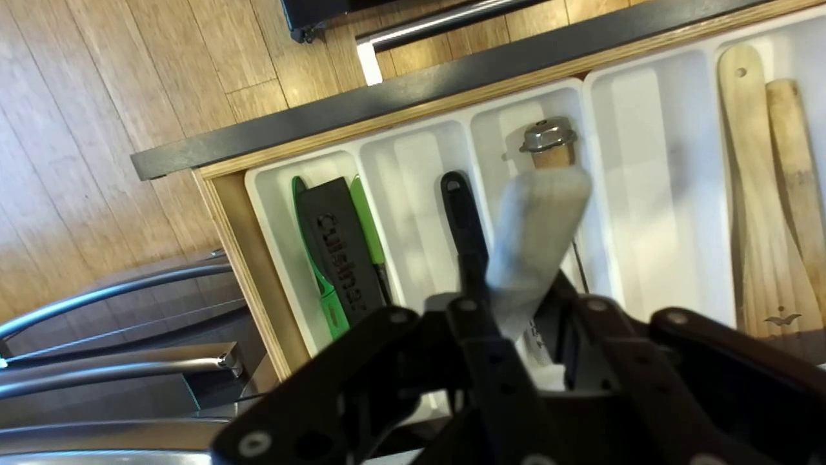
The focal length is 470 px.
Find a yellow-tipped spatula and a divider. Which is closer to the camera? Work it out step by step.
Yellow-tipped spatula: at (537, 238), depth ≈ 13.1 cm
Divider: at (479, 165), depth ≈ 42.4 cm
Compare the depths: 13.1 < 42.4
Closer to the camera: yellow-tipped spatula
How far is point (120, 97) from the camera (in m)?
1.177
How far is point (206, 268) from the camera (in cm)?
78.0
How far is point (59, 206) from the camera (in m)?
1.277
